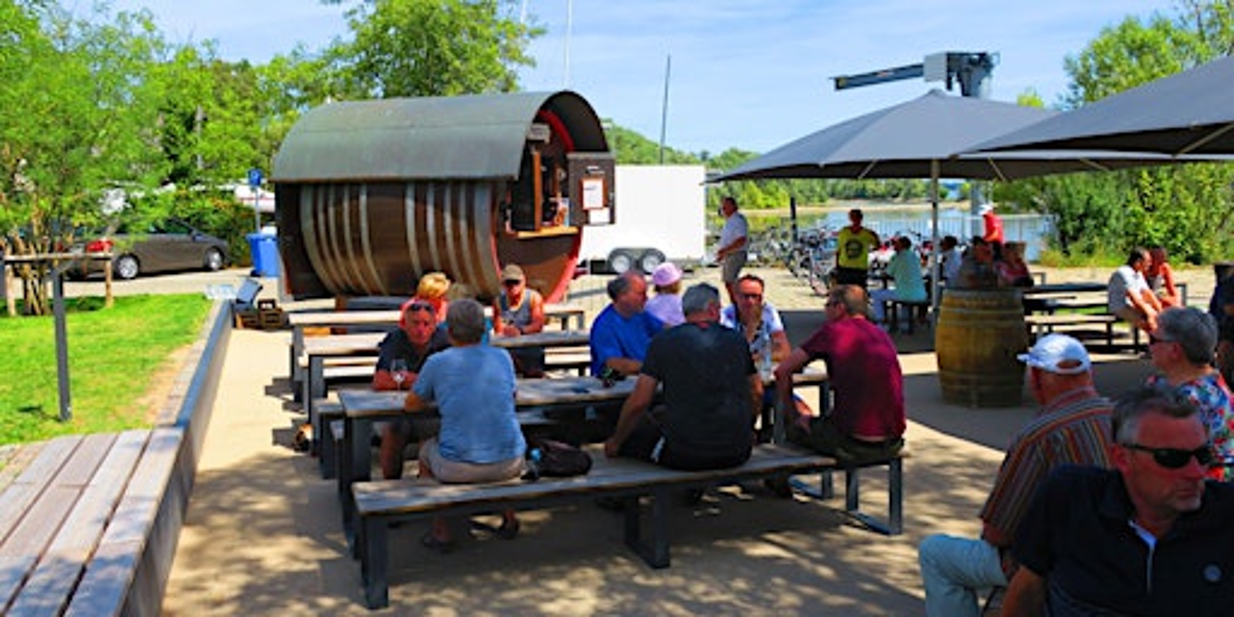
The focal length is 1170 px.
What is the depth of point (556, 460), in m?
5.191
